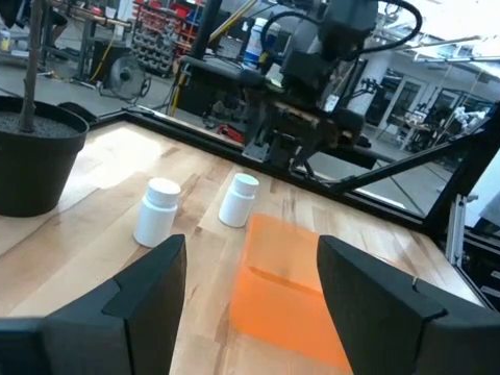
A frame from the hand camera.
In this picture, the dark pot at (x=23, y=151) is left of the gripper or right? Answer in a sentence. In this image, the dark pot sits on the gripper's left.
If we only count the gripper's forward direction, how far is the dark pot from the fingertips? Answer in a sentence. Looking down the gripper's axis, the fingertips are behind the dark pot by 21.4 centimetres.
